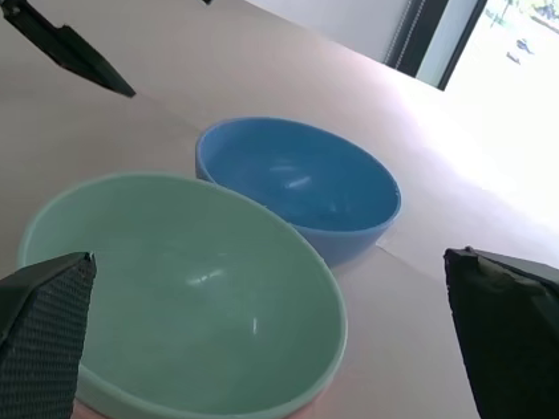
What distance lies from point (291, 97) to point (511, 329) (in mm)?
495

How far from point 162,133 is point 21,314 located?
366 millimetres

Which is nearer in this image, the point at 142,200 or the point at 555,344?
the point at 555,344

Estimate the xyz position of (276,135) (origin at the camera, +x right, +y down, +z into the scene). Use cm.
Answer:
(-0.3, -5.4, 38.5)

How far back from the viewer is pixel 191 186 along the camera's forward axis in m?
0.262

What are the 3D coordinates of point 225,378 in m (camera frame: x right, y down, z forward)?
(-0.025, 0.079, 0.242)

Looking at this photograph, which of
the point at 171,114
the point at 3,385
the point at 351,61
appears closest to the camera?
the point at 3,385

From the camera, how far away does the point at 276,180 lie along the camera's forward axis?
0.383 m

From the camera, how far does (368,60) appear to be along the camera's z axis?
74.5 cm

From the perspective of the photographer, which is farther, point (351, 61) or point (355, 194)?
point (351, 61)

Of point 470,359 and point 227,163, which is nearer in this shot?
point 470,359

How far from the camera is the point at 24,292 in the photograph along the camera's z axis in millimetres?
72

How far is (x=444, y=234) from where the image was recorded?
414mm

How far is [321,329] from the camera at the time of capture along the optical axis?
23.1cm

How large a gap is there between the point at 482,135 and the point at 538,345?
0.573 metres

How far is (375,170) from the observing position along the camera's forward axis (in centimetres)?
35.9

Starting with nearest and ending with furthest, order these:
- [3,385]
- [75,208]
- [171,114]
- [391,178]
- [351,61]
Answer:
[3,385] → [75,208] → [391,178] → [171,114] → [351,61]

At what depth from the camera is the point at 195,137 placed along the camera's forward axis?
43.1 cm

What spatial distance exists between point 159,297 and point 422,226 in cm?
23.0

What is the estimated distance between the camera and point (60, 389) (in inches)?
3.12

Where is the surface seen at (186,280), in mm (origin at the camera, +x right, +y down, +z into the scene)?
(-49, 37, 273)

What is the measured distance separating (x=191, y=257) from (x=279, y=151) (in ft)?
0.457

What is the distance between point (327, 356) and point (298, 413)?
0.091 feet
